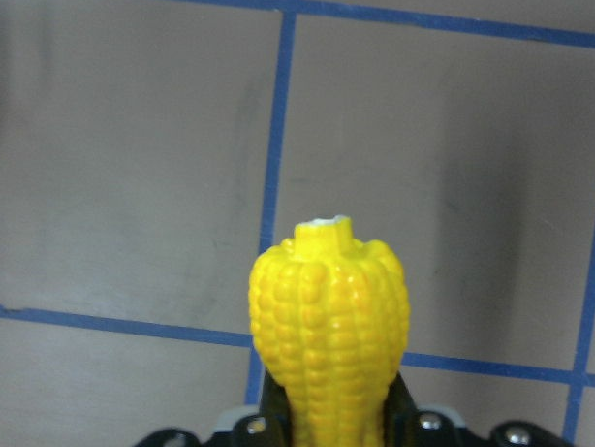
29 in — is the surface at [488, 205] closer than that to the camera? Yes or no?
yes
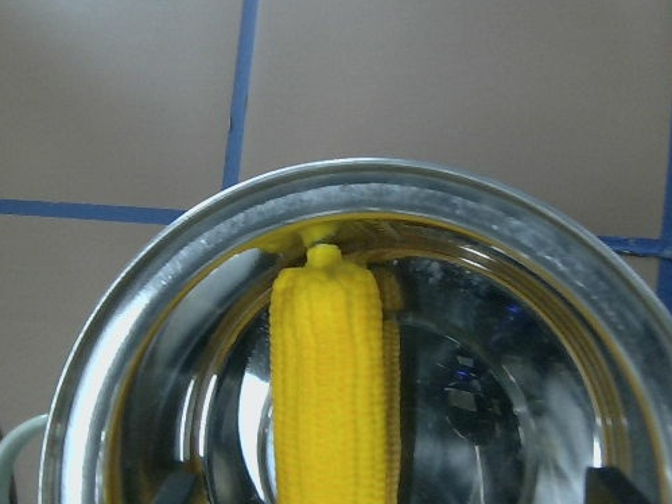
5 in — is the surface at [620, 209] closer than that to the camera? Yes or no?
no
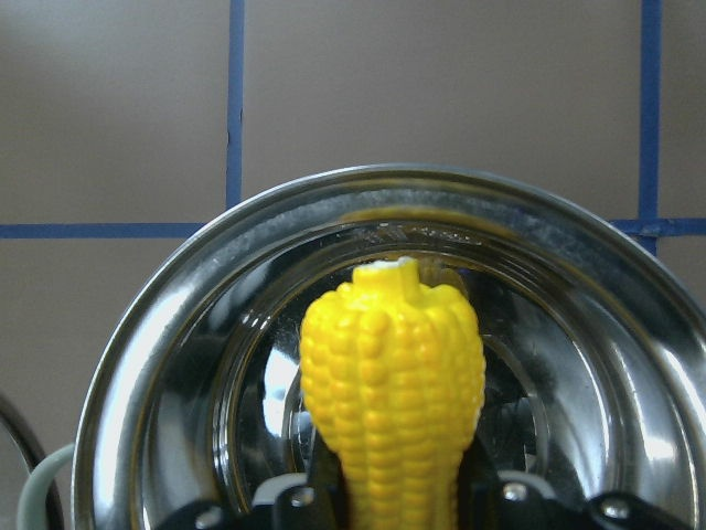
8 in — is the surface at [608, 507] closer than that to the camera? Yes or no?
yes
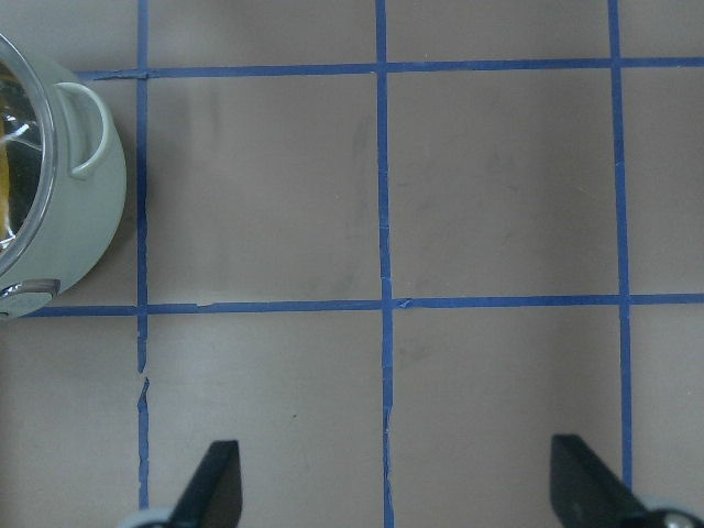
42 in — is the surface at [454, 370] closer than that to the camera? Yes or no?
yes
